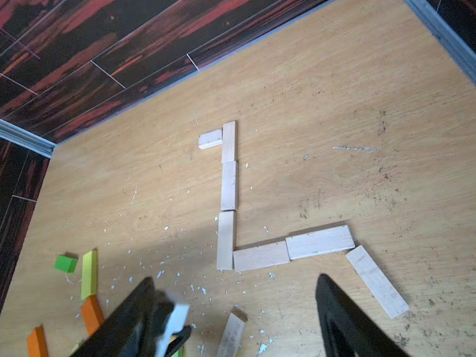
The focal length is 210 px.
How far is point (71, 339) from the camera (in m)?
0.438
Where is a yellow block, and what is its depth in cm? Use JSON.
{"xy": [89, 259], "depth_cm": 48.6}
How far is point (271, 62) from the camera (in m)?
0.487
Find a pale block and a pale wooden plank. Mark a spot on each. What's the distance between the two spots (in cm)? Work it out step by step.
Pale block: at (375, 279), depth ≈ 26.2 cm
Pale wooden plank: at (328, 240), depth ≈ 29.6 cm
Gap across the image ≈ 5.3 cm
Depth gap = 29.6 - 26.2 = 3.4 cm
Distance = √(gap across the image² + depth gap²) = √(5.3² + 3.4²) = 6.3 cm
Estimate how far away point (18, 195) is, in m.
0.708
